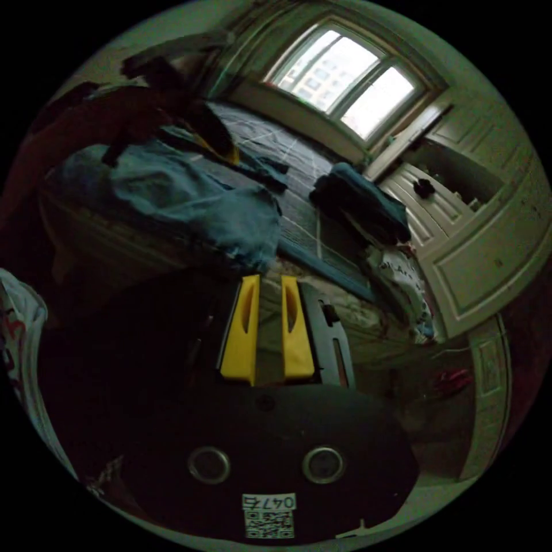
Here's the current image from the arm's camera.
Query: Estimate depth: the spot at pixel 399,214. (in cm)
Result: about 55.9 centimeters
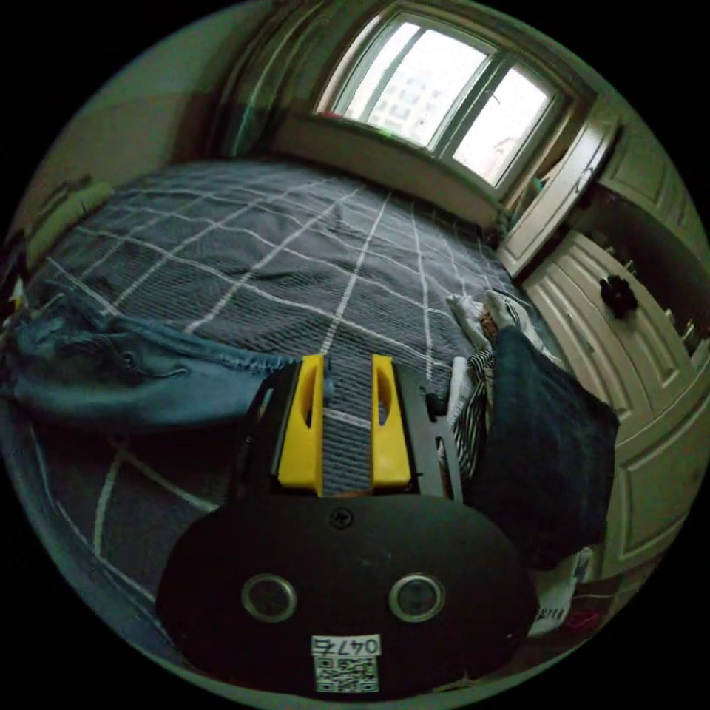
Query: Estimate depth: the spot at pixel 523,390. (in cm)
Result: about 21.6 centimeters
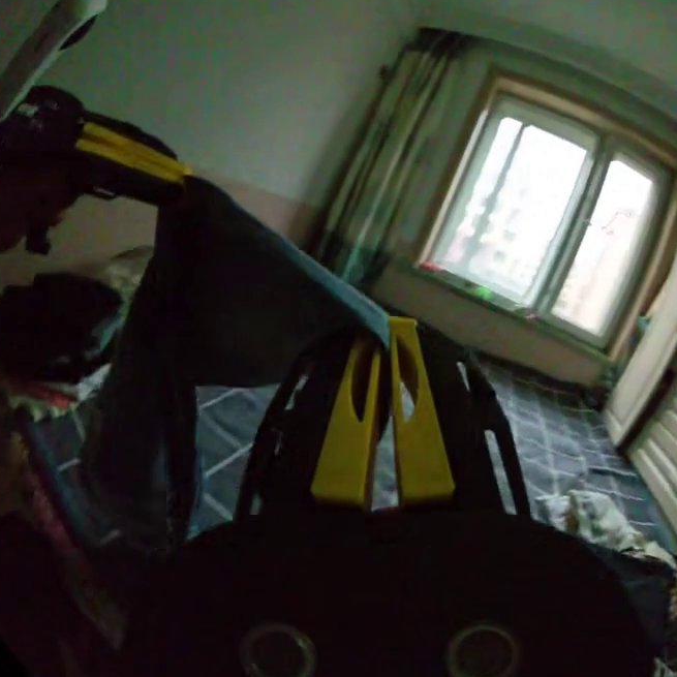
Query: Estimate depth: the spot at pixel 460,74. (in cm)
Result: about 174.5 centimeters
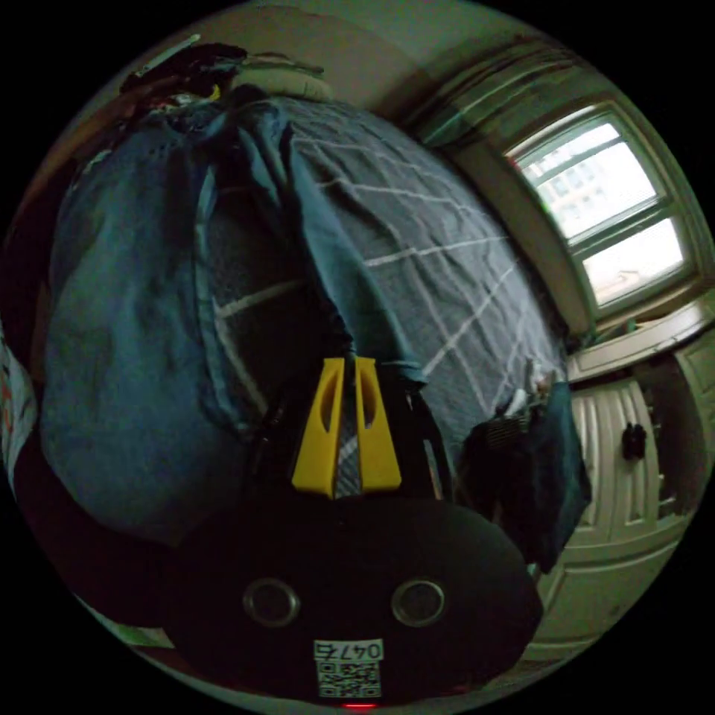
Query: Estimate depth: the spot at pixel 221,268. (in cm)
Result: about 20.0 centimeters
